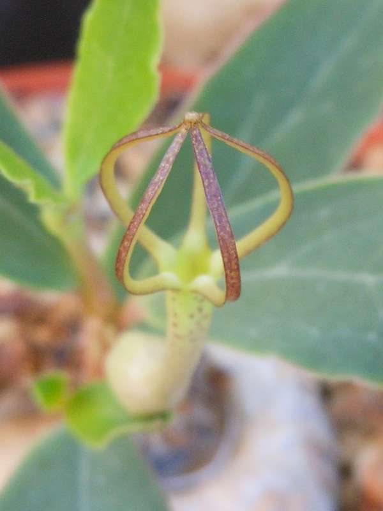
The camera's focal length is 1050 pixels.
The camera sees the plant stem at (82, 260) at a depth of 12.0 cm.
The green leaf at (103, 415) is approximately 0.7 cm in width.
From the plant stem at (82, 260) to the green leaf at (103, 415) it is 1.8 cm.
